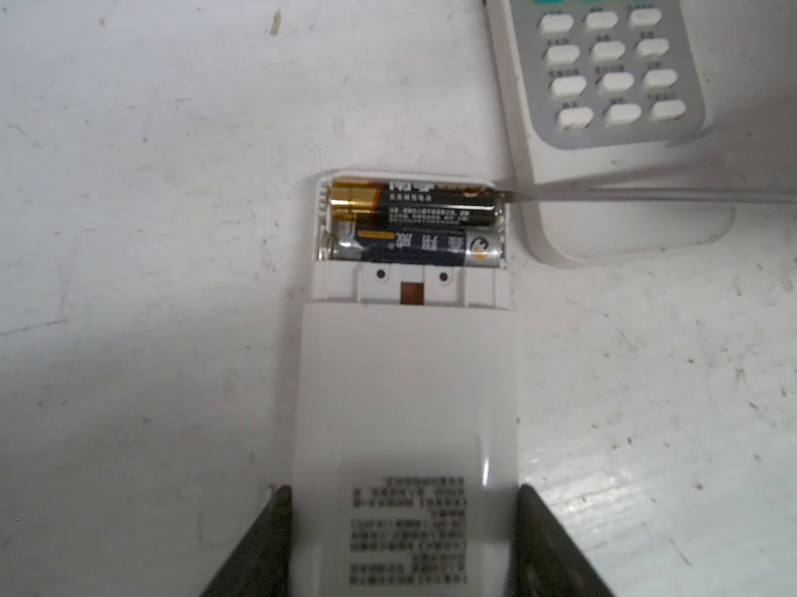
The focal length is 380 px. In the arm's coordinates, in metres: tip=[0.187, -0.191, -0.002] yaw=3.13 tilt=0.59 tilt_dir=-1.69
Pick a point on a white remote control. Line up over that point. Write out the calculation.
White remote control: pixel (596, 67)
Where the gripper would land: (398, 505)
Offset right in the image: about 0.054 m
Offset up in the image: about 0.108 m
Image right, in the arm's axes = (cos(yaw), sin(yaw)) = (cos(3.13), sin(3.13)) = (-1.000, 0.012)
Image up, in the arm's axes = (-sin(yaw), cos(yaw)) = (-0.012, -1.000)
Move = offset right * image right + offset up * image up = 0.054 * (-1.000, 0.012) + 0.108 * (-0.012, -1.000) = (-0.055, -0.107) m
Goal = tip + move = (0.187, -0.191) + (-0.055, -0.107) = (0.132, -0.298) m
Length of the move = sqrt((-0.055)^2 + (-0.107)^2) = 0.120 m
Lined up before the move (within 0.02 m)? 0.120 >= 0.02, so no
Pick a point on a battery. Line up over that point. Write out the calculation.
Battery: pixel (368, 242)
Where the gripper would land: (398, 505)
Offset right in the image: about -0.008 m
Offset up in the image: about 0.062 m
Image right, in the arm's axes = (cos(yaw), sin(yaw)) = (cos(3.13), sin(3.13)) = (-1.000, 0.012)
Image up, in the arm's axes = (-sin(yaw), cos(yaw)) = (-0.012, -1.000)
Move = offset right * image right + offset up * image up = -0.008 * (-1.000, 0.012) + 0.062 * (-0.012, -1.000) = (0.007, -0.062) m
Goal = tip + move = (0.187, -0.191) + (0.007, -0.062) = (0.194, -0.253) m
Length of the move = sqrt(0.007^2 + (-0.062)^2) = 0.062 m
Lined up before the move (within 0.02 m)? 0.062 >= 0.02, so no
